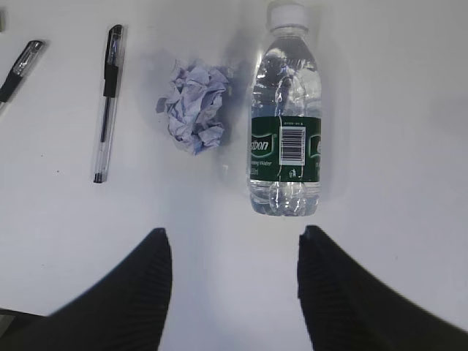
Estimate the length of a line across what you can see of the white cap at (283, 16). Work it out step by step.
Physical size ≈ 3.1 cm
Edges: (270, 17), (307, 15)
Apparent size = sqrt((307 - 270)^2 + (17 - 15)^2) = 37 px
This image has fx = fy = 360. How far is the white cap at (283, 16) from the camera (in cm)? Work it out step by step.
Distance from the camera = focal length * physical size / apparent size = 360 * 3.1 / 37 = 30.2 cm
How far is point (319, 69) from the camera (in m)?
0.346
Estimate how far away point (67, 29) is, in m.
0.350
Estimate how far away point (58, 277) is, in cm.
35.8
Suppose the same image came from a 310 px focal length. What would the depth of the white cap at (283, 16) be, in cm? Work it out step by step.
Distance from the camera = focal length * physical size / apparent size = 310 * 3.1 / 37 = 26.0 cm
